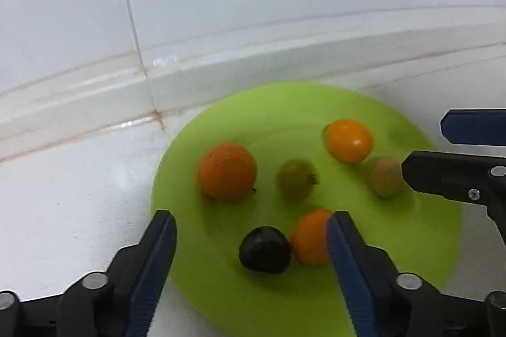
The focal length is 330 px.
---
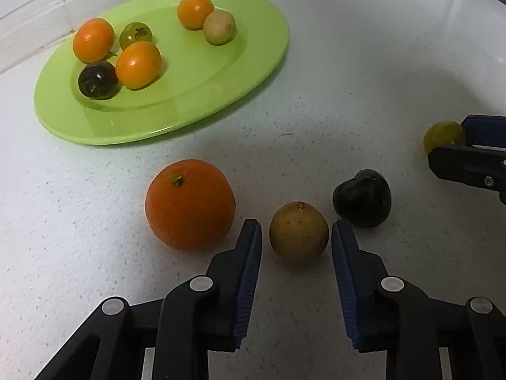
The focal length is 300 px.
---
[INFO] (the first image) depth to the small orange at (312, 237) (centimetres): 18
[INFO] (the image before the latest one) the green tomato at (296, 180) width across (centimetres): 3
